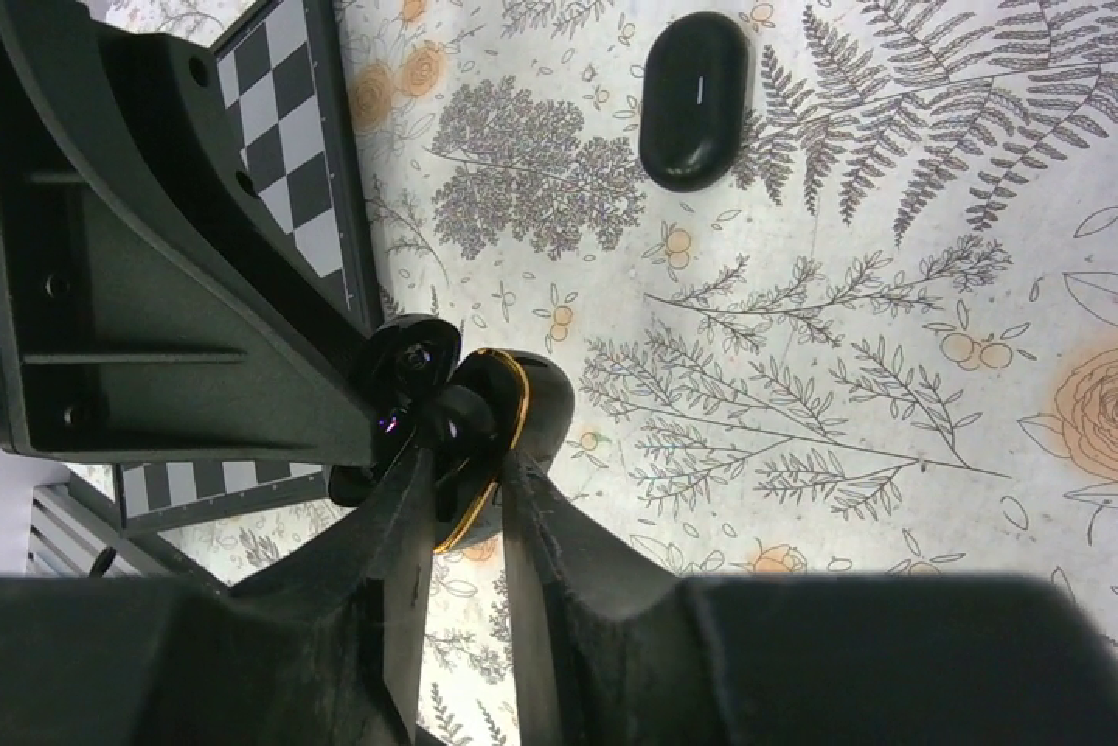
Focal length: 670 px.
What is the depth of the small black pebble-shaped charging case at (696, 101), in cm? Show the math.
Real size ≈ 3.9 cm
Opposite edges: (642, 98), (744, 105)
Size in pixels = sqrt((744 - 642)^2 + (105 - 98)^2) = 102 px
Distance from the camera = focal length * real size / size in pixels = 670 * 3.9 / 102 = 25.6 cm
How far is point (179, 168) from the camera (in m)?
0.174
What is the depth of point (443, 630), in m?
0.353
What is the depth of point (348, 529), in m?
0.097
